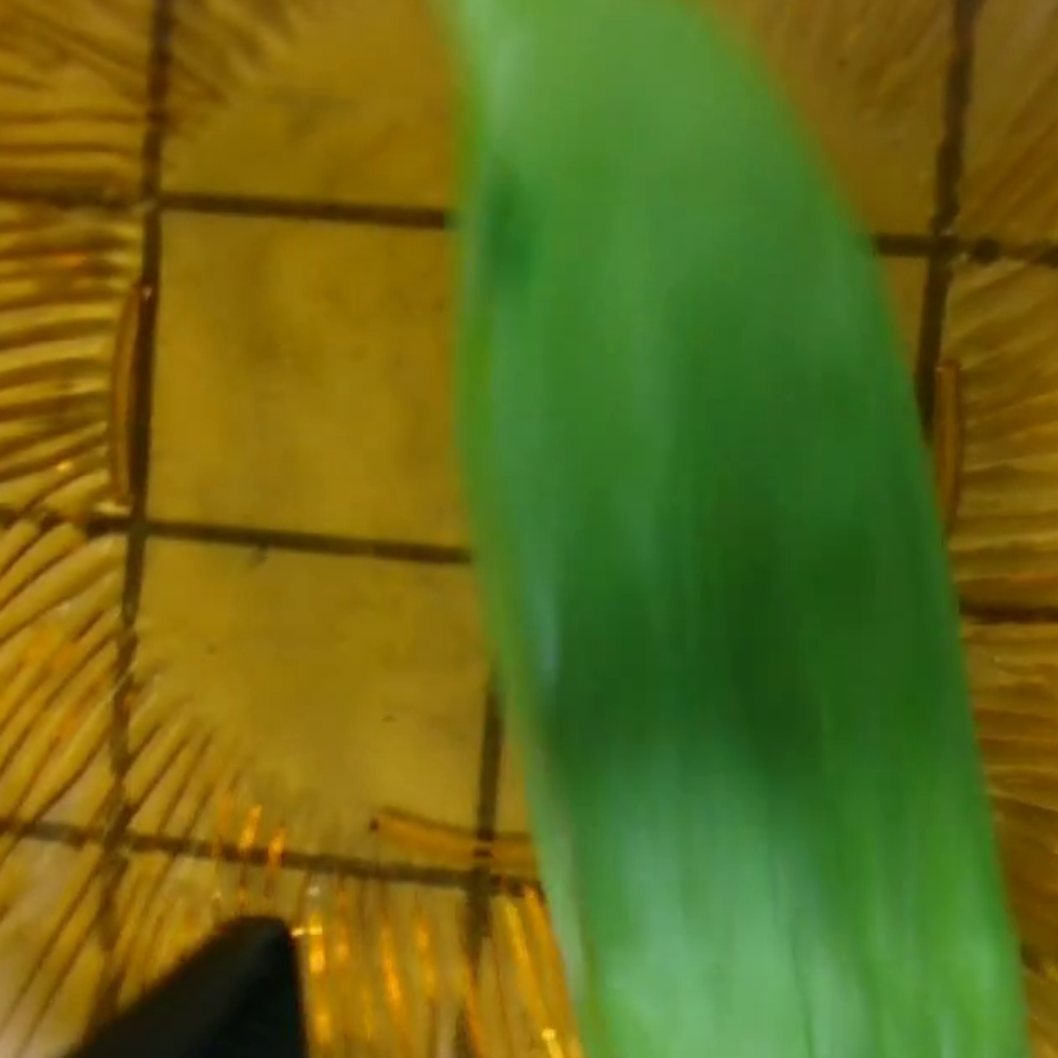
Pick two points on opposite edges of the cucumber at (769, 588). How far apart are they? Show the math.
Physical span ≈ 5.4 cm
Opposite edges: (487, 640), (946, 557)
Apparent span = sqrt((946 - 487)^2 + (640 - 557)^2) = 466 px
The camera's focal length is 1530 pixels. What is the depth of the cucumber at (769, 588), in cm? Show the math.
Distance = focal length * physical span / apparent span = 1530 * 5.4 / 466 = 17.7 cm
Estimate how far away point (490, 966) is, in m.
0.19
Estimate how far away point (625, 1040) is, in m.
0.17
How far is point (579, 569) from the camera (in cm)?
16.9
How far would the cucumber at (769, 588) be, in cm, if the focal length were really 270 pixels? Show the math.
Distance = focal length * physical span / apparent span = 270 * 5.4 / 466 = 3.1 cm
